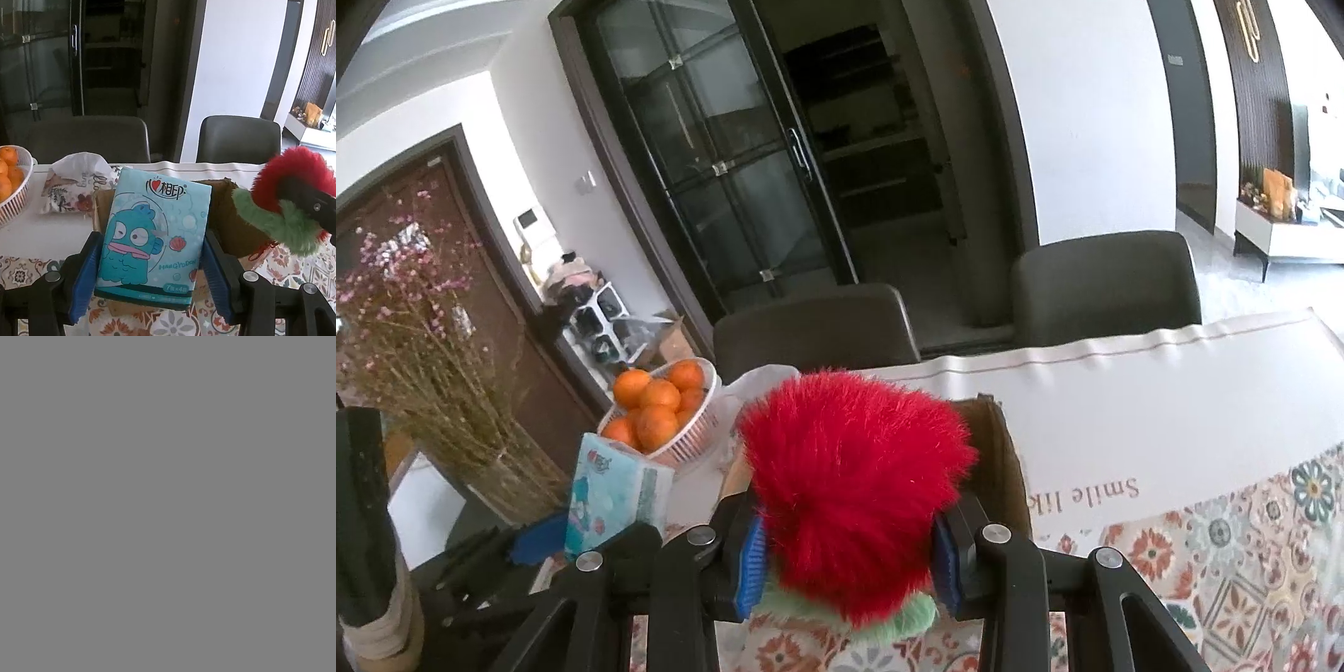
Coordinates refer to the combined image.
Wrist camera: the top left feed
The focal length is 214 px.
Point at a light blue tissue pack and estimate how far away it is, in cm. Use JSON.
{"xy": [153, 234], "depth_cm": 10.4}
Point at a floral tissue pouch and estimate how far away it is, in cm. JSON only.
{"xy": [70, 189], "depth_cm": 43.2}
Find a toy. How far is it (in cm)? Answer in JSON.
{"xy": [289, 203], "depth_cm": 12.2}
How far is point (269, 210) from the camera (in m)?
0.136
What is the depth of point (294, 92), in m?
2.146
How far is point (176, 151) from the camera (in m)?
1.618
